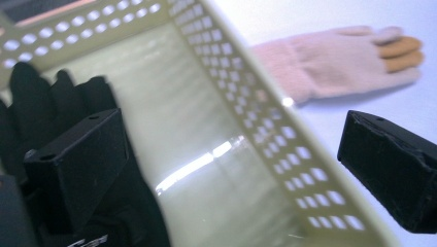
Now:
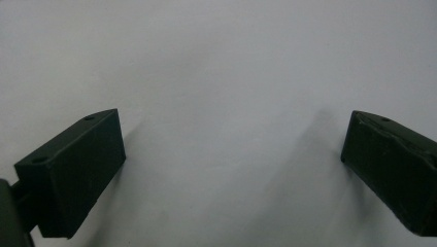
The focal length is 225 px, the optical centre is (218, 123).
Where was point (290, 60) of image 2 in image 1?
out of view
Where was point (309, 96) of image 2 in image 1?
out of view
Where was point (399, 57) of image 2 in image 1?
out of view
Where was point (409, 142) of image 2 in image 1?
on the gripper
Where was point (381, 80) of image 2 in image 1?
out of view
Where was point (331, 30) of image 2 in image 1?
out of view
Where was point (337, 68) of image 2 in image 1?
out of view
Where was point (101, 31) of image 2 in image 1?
hidden
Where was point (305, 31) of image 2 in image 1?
out of view
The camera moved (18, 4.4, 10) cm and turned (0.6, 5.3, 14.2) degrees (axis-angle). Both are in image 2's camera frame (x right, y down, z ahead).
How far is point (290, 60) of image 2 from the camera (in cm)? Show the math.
Same point in image 1: out of view, so can't triangulate
Estimated depth ≈ 11.9 cm
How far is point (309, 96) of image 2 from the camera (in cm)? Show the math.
Same point in image 1: out of view, so can't triangulate
Estimated depth ≈ 11.0 cm
